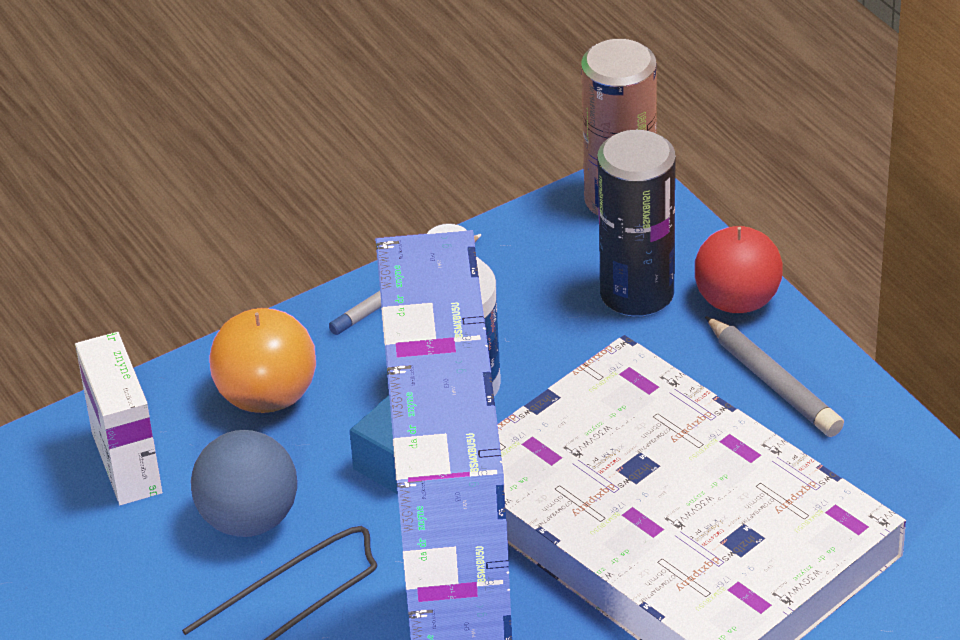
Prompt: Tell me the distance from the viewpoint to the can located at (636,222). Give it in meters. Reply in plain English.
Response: 1.96 m from the camera.

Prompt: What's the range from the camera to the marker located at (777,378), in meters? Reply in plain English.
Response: The marker located at (777,378) sits about 1.96 m away.

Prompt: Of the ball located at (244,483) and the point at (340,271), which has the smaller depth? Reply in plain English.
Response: The ball located at (244,483) is closer.

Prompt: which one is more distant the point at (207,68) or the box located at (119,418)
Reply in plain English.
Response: The point at (207,68) is further.

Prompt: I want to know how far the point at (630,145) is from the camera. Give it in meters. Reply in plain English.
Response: It's 1.96 m away.

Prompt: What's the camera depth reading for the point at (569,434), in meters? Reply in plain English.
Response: Somewhere near 1.90 m.

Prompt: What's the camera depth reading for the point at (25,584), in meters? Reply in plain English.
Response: The camera is 1.87 m from the point at (25,584).

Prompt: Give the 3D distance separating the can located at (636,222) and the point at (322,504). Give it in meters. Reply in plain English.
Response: About 0.29 m, straight-line.

